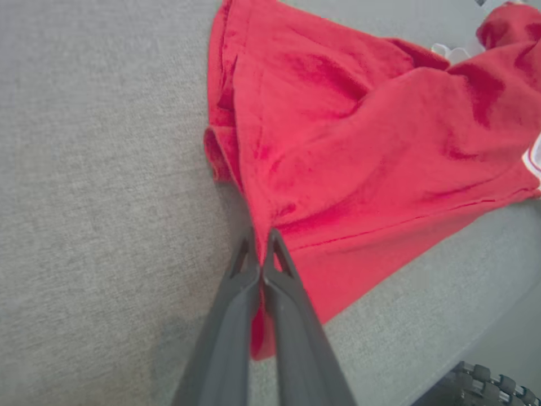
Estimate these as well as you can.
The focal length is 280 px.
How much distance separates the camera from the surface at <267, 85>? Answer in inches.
Around 6.8 in
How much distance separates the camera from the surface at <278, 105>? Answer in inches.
Around 6.6 in
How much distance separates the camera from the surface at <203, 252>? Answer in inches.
Around 5.5 in
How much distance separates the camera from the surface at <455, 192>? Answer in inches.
Around 7.8 in
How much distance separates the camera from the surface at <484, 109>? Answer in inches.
Around 7.9 in
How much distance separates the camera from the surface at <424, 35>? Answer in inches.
Around 12.0 in
